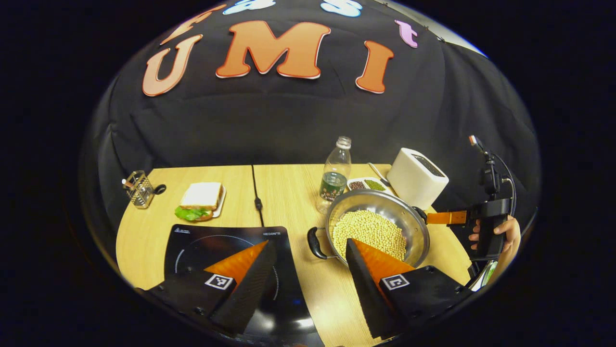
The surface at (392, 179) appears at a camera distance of 0.52 m.
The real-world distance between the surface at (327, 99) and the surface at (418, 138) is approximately 0.65 m.
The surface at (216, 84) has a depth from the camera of 0.32 m.
